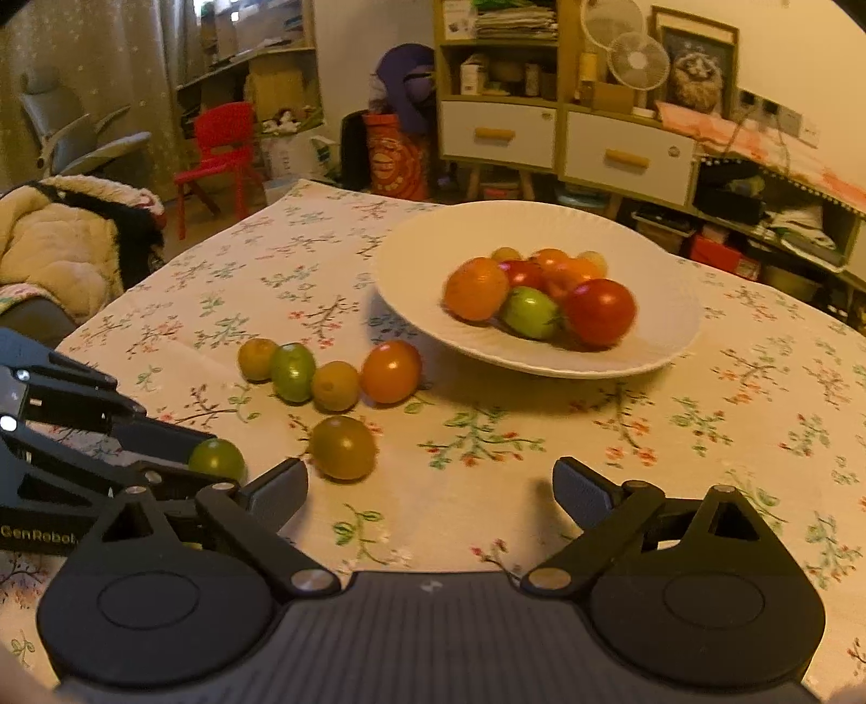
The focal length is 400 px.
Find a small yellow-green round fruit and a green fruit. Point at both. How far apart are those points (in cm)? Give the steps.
Small yellow-green round fruit: at (335, 382), depth ≈ 19.9 cm
Green fruit: at (530, 314), depth ≈ 21.1 cm
Offset across the image ≈ 10.8 cm
Depth offset = 21.1 - 19.9 = 1.2 cm
Total distance = sqrt(offset across the image^2 + depth offset^2) = sqrt(10.8^2 + 1.2^2) = 10.9 cm
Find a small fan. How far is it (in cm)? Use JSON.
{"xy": [638, 62], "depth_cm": 76.2}
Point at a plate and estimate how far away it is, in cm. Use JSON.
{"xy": [425, 248], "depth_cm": 27.3}
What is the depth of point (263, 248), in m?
0.37
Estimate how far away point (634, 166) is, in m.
0.87
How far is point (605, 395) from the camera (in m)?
0.20
